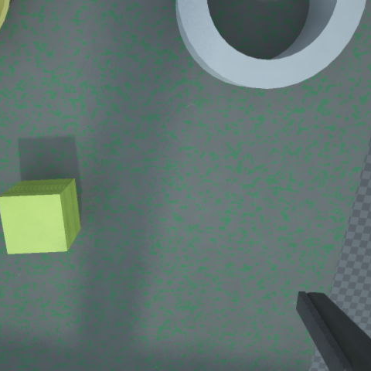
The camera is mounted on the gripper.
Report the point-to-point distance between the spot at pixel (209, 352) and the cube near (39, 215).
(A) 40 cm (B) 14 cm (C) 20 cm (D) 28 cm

C

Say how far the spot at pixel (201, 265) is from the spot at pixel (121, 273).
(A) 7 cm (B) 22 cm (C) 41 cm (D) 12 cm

A

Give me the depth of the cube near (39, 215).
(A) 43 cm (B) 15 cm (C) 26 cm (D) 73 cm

C

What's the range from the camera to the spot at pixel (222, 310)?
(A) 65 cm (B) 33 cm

B

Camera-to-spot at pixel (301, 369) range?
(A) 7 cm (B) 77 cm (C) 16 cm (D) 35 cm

D

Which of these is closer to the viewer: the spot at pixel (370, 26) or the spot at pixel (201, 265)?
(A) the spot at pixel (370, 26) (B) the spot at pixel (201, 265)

A

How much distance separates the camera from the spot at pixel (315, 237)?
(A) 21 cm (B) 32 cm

B

